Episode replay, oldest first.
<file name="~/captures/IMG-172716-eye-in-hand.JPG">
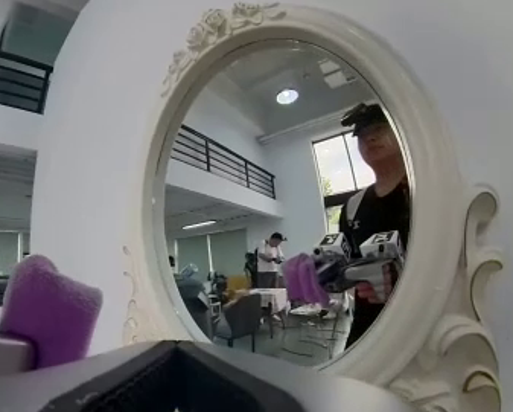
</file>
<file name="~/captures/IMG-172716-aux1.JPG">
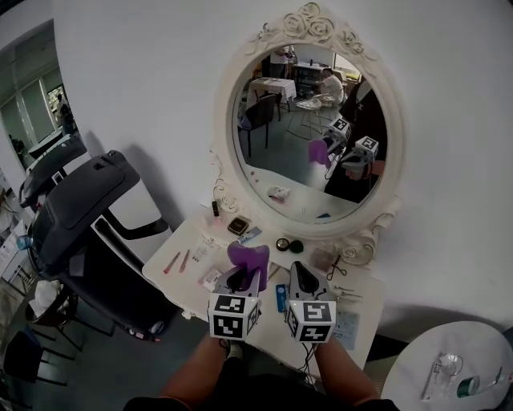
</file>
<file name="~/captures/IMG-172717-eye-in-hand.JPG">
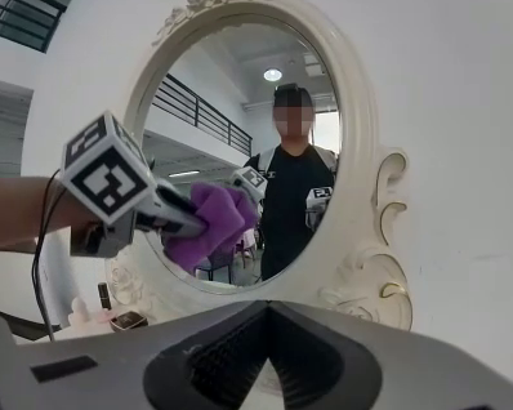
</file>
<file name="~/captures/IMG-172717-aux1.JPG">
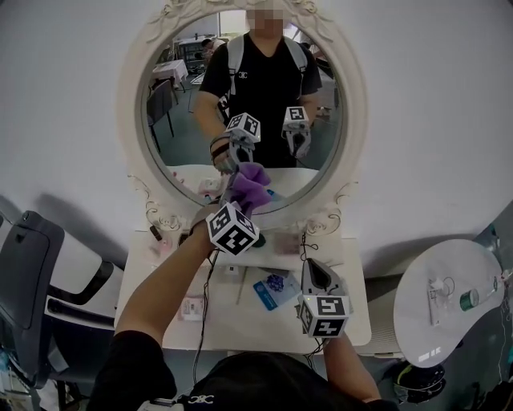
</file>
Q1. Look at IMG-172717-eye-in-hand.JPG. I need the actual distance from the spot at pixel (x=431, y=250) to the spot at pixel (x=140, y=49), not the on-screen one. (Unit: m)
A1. Roughly 0.722 m in a straight line.

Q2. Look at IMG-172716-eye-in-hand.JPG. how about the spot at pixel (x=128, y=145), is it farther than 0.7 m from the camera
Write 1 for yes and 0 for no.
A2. 0

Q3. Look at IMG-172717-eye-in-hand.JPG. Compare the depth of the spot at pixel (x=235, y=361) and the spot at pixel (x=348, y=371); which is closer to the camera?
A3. The spot at pixel (x=348, y=371), it seems.

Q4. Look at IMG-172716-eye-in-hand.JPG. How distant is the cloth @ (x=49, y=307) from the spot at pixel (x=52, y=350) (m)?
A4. ~0.026 m

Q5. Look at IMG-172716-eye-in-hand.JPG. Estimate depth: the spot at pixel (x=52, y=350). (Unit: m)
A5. 0.079 m from the camera.

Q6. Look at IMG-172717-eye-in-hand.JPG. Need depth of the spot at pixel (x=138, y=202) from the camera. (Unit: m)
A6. About 0.189 m from the camera.

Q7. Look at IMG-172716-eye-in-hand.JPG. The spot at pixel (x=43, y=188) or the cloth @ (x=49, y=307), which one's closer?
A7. Going with the cloth @ (x=49, y=307).

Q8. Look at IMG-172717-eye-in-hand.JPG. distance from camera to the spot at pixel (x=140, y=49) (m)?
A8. Estimated at 0.381 m.

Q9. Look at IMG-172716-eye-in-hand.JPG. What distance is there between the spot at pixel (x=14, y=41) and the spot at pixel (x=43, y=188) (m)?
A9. Best guess: 3.203 m.

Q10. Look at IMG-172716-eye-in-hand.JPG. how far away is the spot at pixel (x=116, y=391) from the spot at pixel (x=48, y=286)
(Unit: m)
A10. About 0.099 m, straight-line.

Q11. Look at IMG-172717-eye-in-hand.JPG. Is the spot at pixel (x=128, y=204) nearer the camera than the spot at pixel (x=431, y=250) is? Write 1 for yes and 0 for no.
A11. 1

